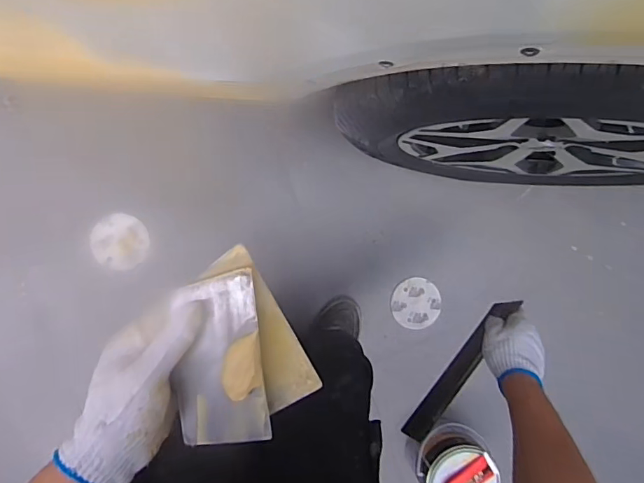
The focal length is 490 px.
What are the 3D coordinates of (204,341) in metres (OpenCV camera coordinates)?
(-0.095, 0.081, 0.392)

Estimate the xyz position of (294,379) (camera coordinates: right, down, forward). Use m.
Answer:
(-0.023, 0.115, 0.406)

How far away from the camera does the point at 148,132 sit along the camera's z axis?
1.058m

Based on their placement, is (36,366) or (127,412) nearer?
(127,412)

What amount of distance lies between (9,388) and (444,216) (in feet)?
3.457

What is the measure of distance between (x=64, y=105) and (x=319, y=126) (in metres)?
0.541

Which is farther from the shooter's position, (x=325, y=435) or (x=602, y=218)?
(x=602, y=218)

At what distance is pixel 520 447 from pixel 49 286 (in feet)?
3.246

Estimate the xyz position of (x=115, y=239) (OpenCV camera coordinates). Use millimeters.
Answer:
(-442, -4, 1041)

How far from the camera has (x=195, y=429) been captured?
0.398 metres

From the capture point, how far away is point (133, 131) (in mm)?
1060

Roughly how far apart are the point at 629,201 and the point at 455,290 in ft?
1.661

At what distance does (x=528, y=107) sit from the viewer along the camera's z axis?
23.65 inches

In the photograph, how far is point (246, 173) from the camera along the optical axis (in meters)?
1.121

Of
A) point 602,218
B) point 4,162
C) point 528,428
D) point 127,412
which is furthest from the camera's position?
point 602,218

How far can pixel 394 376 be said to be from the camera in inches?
45.43

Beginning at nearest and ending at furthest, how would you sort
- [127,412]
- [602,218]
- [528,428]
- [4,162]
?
[127,412] < [528,428] < [4,162] < [602,218]

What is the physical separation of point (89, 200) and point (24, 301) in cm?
25.9

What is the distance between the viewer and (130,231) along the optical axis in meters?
1.037

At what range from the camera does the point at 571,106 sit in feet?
1.838

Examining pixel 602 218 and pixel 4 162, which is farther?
pixel 602 218

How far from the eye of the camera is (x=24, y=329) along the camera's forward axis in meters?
1.066

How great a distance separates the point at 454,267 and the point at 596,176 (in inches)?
14.45
